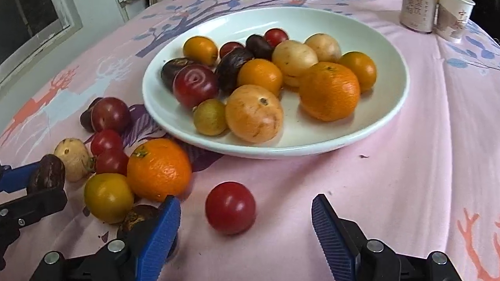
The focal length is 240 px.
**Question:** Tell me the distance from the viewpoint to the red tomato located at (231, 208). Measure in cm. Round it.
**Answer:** 13 centimetres.

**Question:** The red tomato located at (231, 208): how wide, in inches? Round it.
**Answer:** 1 inch.

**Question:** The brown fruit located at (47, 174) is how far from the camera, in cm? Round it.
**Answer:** 13 centimetres.

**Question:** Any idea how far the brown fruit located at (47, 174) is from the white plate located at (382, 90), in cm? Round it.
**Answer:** 27 centimetres.

